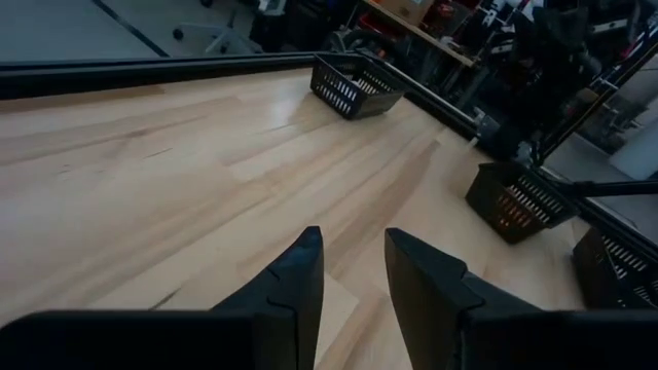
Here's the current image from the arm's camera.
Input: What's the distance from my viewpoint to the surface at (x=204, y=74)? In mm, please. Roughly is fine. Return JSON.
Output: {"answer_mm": 405}
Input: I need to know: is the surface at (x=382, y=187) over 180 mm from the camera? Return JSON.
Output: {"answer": true}
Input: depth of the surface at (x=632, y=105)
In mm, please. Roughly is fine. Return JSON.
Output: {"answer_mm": 3619}
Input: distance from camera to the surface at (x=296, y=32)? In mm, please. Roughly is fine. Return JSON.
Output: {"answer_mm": 2750}
